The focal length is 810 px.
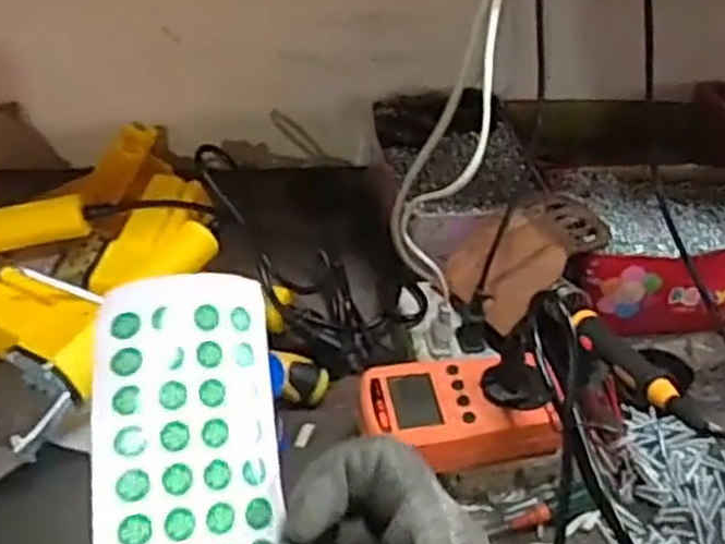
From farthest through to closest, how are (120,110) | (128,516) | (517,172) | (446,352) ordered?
(120,110)
(517,172)
(446,352)
(128,516)

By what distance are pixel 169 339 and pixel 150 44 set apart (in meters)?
0.531

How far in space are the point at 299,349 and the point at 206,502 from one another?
33.4 centimetres

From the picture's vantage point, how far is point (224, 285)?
11.78 inches

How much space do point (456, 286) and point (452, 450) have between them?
157mm

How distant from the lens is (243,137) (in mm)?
811

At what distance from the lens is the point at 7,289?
0.583 metres

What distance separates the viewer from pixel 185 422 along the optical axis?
0.893 ft

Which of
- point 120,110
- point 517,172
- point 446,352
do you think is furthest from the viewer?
point 120,110

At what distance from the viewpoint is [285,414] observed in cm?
57.4

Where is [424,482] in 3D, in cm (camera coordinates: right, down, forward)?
(2.2, 7.1, 27.9)

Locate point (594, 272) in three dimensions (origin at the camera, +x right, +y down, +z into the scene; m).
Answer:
(0.182, 0.000, 0.617)

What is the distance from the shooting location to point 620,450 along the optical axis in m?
0.553

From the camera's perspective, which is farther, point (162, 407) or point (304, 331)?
point (304, 331)

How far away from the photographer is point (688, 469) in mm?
539

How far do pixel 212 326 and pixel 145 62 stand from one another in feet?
1.744

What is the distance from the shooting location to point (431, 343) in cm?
58.9

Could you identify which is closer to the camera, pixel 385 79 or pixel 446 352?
pixel 446 352

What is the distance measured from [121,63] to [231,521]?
1.901 feet

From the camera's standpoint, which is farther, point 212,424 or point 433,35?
point 433,35

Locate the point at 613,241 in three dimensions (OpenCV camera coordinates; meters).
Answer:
(0.201, -0.024, 0.630)

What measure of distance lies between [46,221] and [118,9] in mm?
207

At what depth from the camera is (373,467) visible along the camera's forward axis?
28.2 cm
